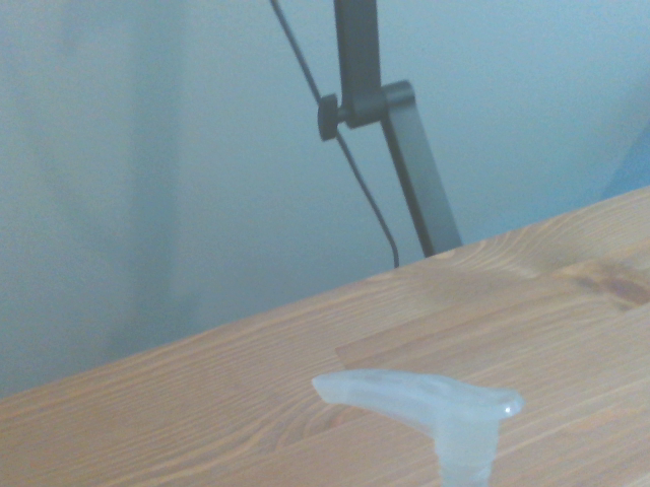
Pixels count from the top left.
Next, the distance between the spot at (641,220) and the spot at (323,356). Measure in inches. Just about 10.1 inches.
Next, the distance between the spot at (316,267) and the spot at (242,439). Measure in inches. Just about 22.6 inches.
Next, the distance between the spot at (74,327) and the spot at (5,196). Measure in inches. Just about 8.0 inches.
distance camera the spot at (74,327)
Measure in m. Looks like 0.758 metres.
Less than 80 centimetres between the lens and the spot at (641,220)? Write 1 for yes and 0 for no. 1
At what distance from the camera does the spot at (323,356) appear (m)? Around 0.339 metres.
